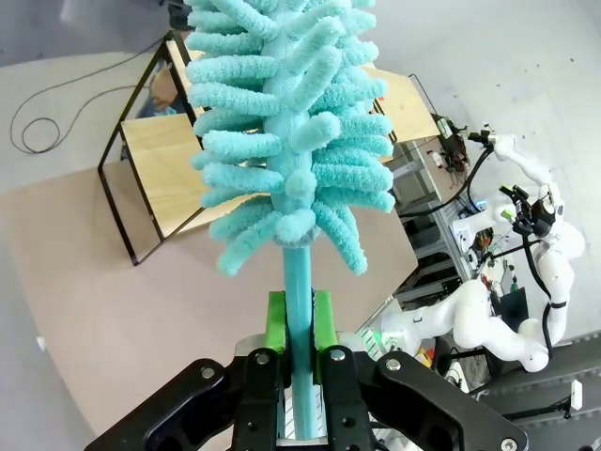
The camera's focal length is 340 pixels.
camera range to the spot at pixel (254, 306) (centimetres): 72.4
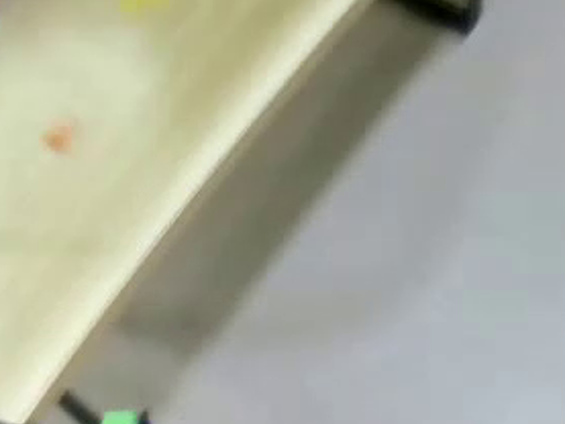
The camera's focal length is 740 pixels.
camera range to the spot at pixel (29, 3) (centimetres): 44.3
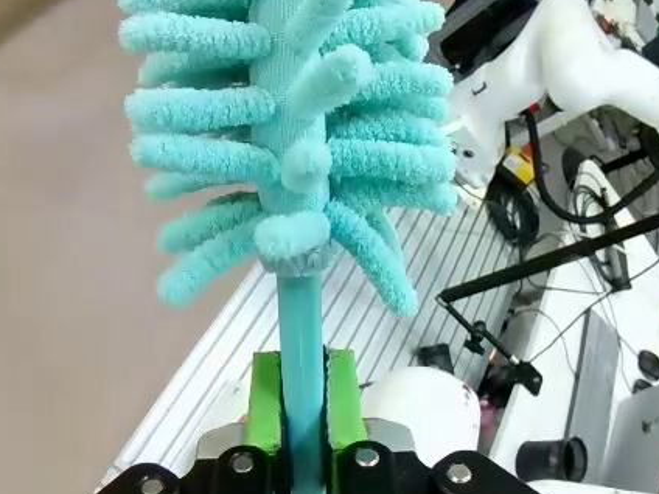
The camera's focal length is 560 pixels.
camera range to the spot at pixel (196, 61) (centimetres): 9.4
